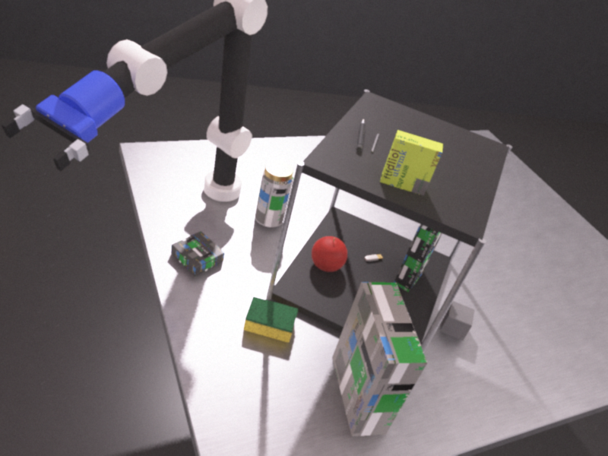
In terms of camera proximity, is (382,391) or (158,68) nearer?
(382,391)

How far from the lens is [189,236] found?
1.152 metres

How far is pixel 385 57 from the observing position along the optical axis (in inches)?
135.61

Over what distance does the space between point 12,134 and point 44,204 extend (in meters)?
1.519

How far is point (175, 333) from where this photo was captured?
3.261 ft

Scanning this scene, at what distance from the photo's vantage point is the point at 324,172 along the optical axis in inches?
34.97

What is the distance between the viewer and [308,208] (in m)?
1.352

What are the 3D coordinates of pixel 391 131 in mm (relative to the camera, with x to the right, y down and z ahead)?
(165, -182, 1039)

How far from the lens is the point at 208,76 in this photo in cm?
333.2

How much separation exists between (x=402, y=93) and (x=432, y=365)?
285.8 centimetres

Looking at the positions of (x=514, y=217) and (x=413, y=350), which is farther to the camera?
(x=514, y=217)

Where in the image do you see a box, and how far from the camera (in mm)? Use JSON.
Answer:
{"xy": [411, 163], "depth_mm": 865}

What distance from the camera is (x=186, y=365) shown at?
949mm

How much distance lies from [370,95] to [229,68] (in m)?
0.295

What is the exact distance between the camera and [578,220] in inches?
61.69

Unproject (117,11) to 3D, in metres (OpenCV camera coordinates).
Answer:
(-1.020, -1.182, 2.994)

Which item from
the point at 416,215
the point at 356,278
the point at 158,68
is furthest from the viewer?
the point at 356,278

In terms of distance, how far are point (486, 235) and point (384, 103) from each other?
1.660 ft
